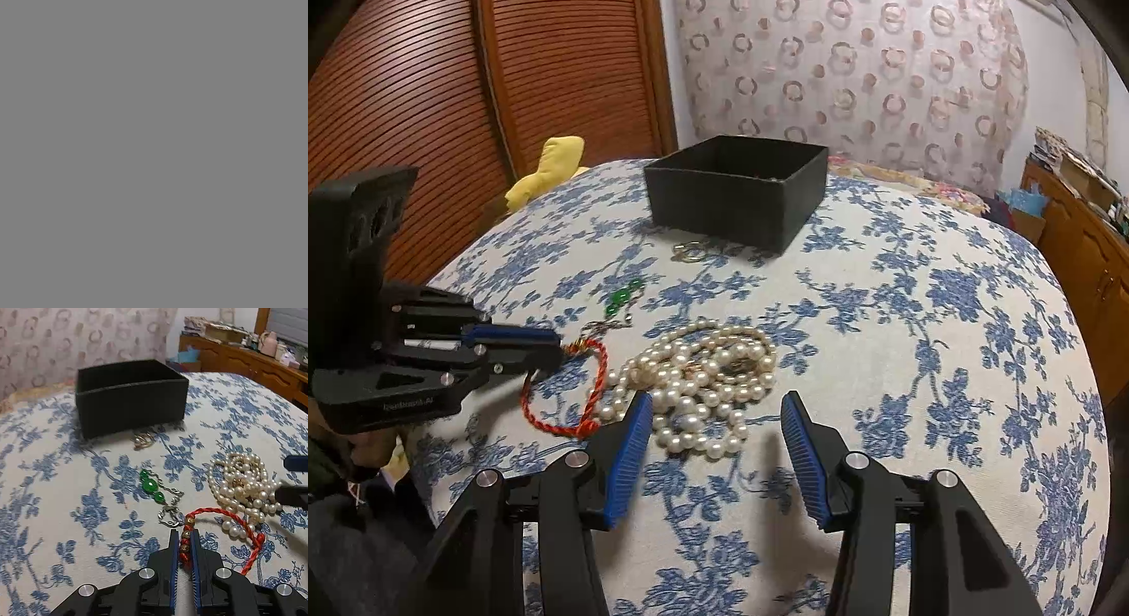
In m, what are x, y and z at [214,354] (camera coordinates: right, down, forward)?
(0.522, -1.056, 1.602)

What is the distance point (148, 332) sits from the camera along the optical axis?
1.790m

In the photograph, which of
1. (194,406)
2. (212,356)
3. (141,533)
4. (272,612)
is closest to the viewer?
(272,612)

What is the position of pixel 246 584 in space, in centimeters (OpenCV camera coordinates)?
(3.5, 4.8, 5.9)

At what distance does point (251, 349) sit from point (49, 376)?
1980 mm

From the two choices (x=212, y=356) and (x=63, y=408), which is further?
(x=212, y=356)

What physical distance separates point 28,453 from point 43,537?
0.124 m

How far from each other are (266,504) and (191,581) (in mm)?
93

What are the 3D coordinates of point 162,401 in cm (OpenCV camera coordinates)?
(0.9, -7.0, 21.8)

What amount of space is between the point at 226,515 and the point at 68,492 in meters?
0.135

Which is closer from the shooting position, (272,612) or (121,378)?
(272,612)

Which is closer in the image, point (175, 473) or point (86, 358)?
point (175, 473)

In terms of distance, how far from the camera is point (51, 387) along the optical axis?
1.172m

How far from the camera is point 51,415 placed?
27.3 centimetres

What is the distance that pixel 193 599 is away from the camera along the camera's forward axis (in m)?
0.095

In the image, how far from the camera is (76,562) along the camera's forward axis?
114 millimetres

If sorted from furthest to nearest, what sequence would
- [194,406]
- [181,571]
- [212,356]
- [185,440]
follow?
[212,356] > [194,406] > [185,440] > [181,571]

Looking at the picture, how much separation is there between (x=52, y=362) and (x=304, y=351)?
2.280 m

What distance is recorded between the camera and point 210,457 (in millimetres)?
195

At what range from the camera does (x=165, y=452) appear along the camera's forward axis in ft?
0.654

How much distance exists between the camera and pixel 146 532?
0.132 m

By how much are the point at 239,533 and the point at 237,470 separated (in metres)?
0.064

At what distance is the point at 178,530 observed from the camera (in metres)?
0.134
